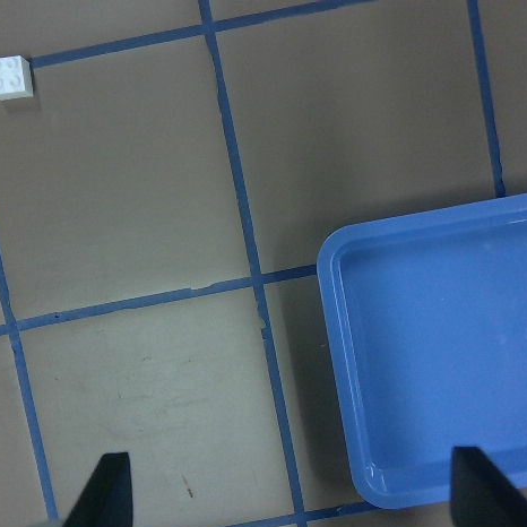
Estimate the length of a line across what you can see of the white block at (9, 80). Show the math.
Actual size ≈ 3.5 cm
Edge pixels: (7, 58), (12, 97)
Size in the image = √((12 - 7)² + (97 - 58)²) = 39 px
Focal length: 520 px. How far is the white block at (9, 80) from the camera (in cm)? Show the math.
Depth = focal length · actual size / size in the image = 520 · 3.5 / 39 = 46.7 cm
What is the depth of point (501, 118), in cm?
49.0
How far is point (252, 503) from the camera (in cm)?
51.7
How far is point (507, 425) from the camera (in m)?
0.509
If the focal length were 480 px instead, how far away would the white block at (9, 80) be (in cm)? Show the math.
Depth = focal length · actual size / size in the image = 480 · 3.5 / 39 = 43.1 cm
